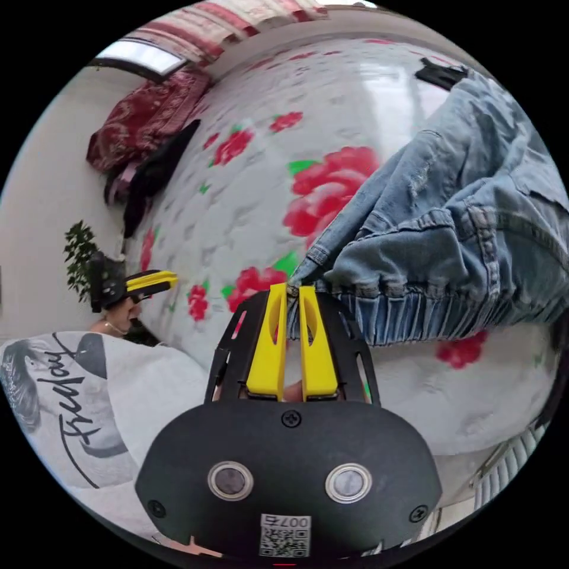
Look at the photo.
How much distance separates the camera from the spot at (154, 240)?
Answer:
54.7 centimetres
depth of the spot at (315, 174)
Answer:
23.4 centimetres
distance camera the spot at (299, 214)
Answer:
24.4 centimetres
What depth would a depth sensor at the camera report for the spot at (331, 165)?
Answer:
22.1 centimetres
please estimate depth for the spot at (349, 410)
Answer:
4.5 centimetres
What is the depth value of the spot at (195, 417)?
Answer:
4.3 centimetres
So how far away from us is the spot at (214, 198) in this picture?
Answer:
35.9 centimetres
